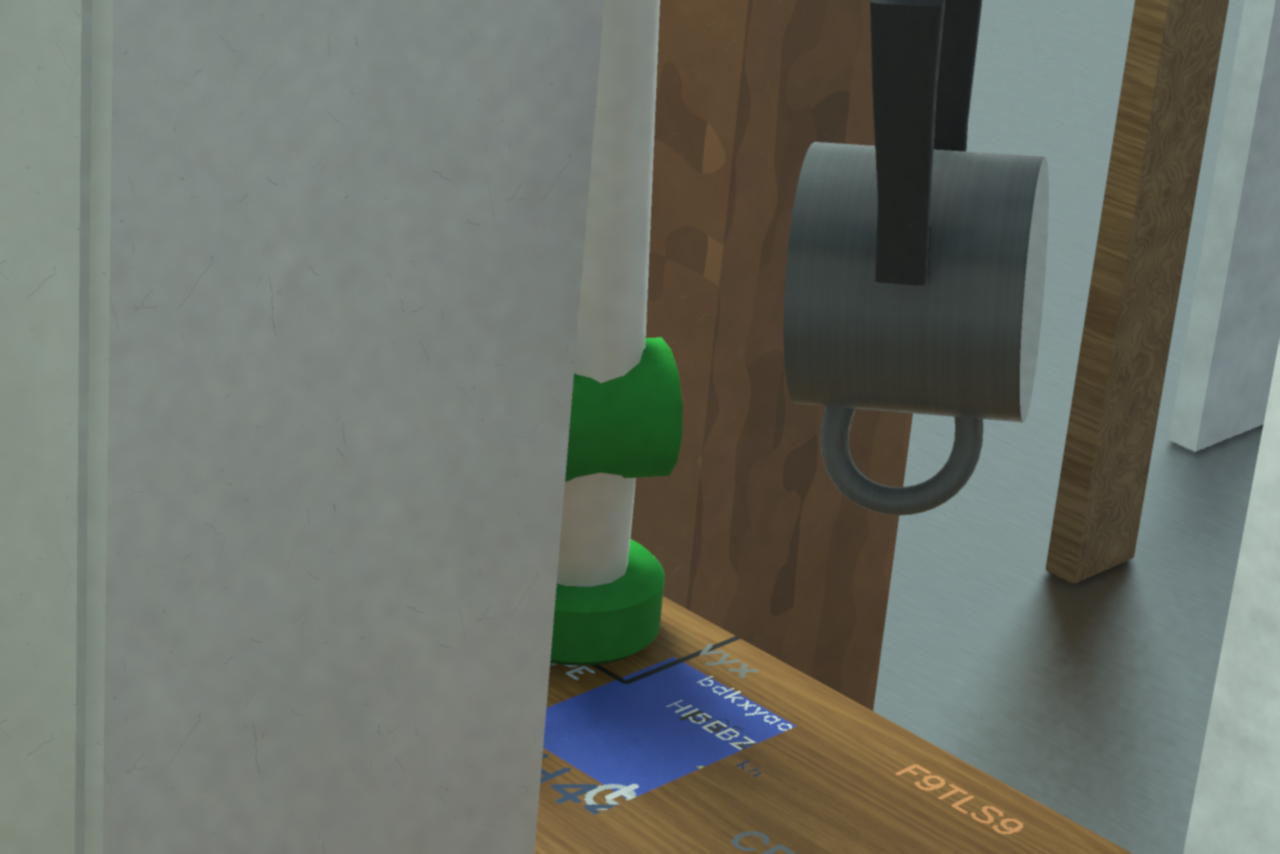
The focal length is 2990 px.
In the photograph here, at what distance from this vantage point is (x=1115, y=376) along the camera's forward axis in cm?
344.3

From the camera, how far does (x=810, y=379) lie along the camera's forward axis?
101.2 centimetres

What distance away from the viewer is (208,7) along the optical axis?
0.815 meters

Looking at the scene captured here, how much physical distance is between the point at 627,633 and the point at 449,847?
405 millimetres

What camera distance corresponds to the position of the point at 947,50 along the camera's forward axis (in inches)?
41.62

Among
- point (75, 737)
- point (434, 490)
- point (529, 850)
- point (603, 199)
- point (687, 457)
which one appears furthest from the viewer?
point (687, 457)

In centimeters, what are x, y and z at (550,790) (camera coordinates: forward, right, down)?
(132.3, -4.0, 16.1)

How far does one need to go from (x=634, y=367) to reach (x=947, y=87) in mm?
368

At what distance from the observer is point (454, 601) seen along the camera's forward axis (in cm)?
98.5

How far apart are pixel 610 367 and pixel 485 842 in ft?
1.267

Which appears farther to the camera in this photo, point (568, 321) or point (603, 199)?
point (603, 199)

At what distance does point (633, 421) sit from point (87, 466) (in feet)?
1.843

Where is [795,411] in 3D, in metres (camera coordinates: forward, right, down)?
(2.673, 0.139, -0.014)

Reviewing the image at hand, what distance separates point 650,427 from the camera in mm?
1394

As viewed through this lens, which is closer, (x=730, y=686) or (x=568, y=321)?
(x=568, y=321)

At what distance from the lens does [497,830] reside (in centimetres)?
104.8

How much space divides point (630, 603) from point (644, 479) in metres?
1.239

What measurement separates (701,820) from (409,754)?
33.9 centimetres

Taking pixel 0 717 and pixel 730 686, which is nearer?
pixel 0 717

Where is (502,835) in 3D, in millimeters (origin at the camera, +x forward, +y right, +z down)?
(1051, -48, 144)

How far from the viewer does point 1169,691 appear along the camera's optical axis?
10.912ft

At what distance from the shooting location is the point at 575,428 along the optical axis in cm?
138.3

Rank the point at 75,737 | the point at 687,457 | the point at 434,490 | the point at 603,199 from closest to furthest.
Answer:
the point at 75,737, the point at 434,490, the point at 603,199, the point at 687,457
